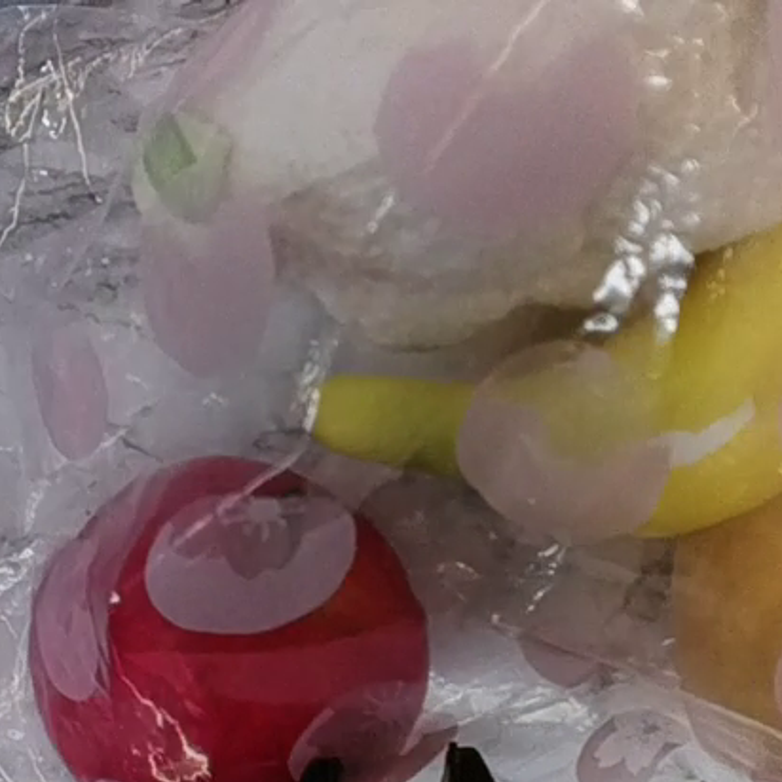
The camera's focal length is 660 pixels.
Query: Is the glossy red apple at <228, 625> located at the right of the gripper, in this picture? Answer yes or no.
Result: No
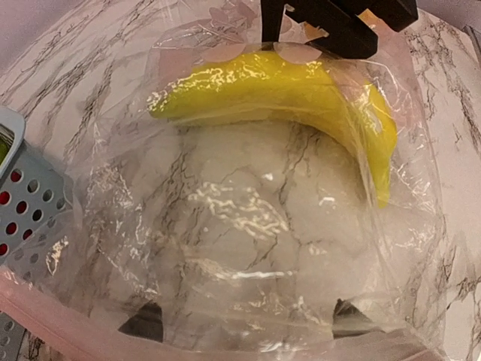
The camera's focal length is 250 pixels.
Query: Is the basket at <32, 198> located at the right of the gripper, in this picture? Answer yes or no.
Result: No
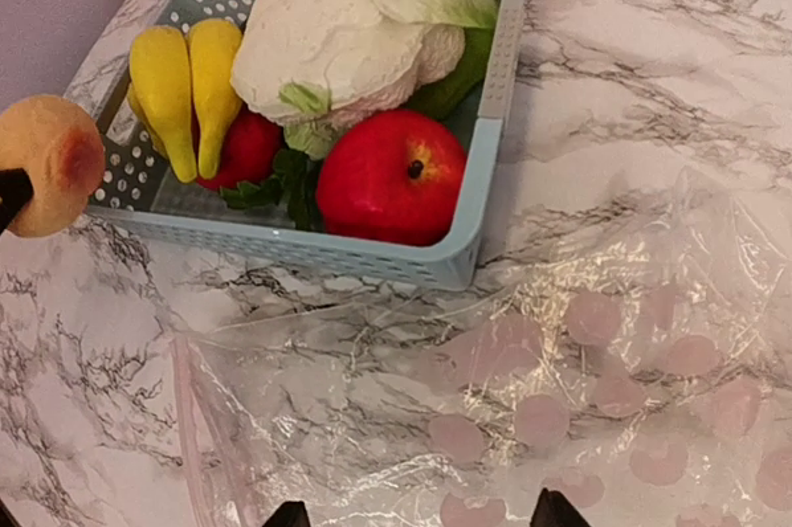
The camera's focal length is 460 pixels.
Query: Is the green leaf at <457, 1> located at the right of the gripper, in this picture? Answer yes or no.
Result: Yes
